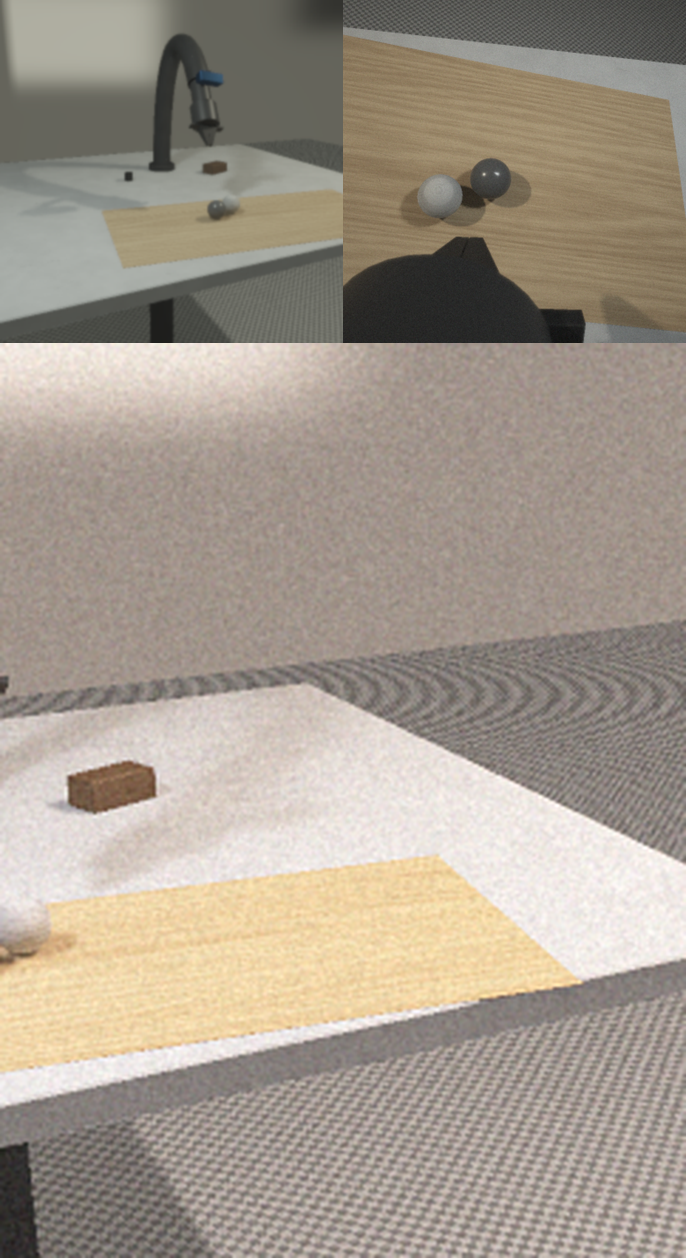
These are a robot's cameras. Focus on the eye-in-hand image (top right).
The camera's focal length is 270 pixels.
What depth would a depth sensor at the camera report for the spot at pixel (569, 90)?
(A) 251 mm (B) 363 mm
(B)
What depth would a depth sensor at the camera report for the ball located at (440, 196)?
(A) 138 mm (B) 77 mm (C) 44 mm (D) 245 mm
(D)
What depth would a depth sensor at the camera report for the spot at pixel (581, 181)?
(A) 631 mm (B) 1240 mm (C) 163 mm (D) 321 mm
(D)
